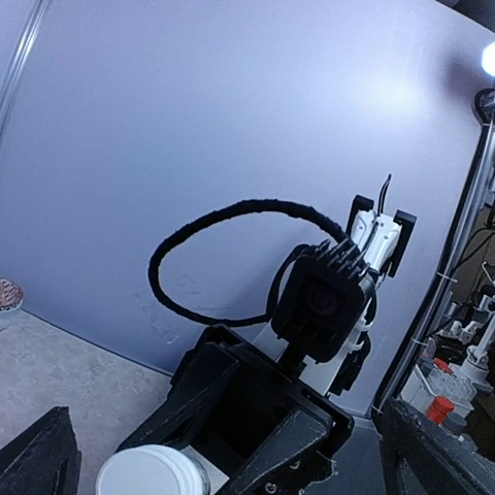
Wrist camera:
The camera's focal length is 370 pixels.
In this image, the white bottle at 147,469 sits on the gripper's left.
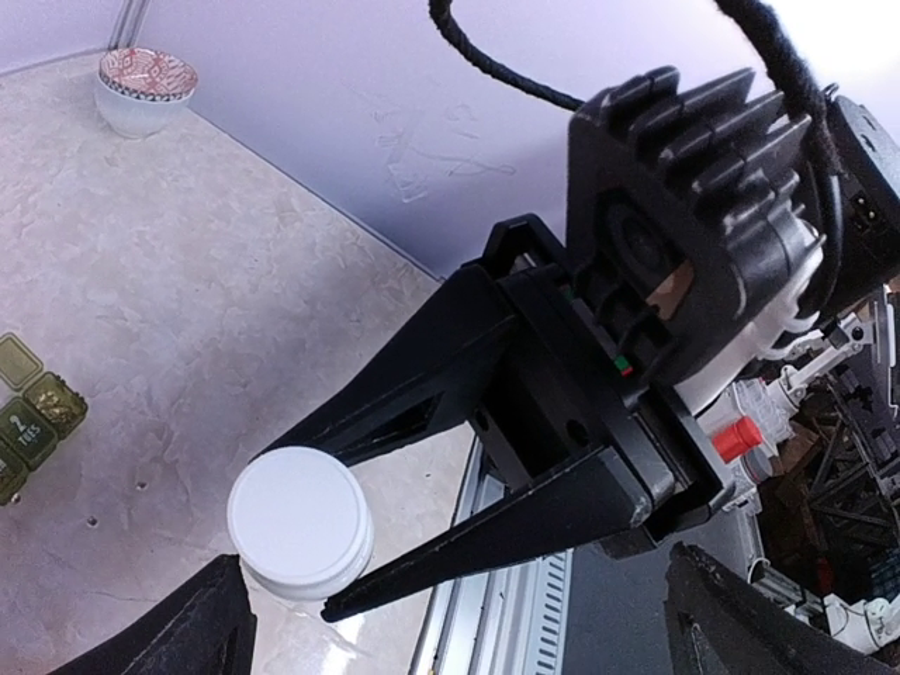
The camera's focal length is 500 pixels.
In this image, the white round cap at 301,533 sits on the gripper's left.
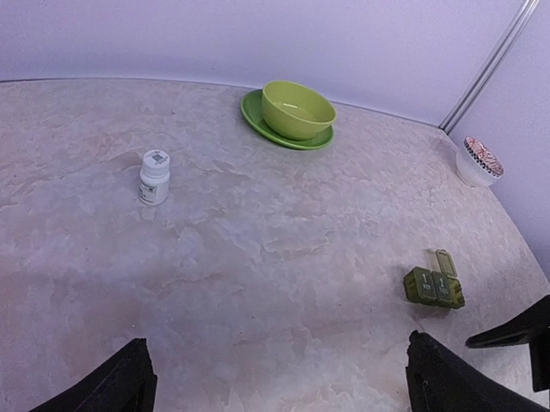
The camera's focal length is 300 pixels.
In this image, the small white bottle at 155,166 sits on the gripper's left.
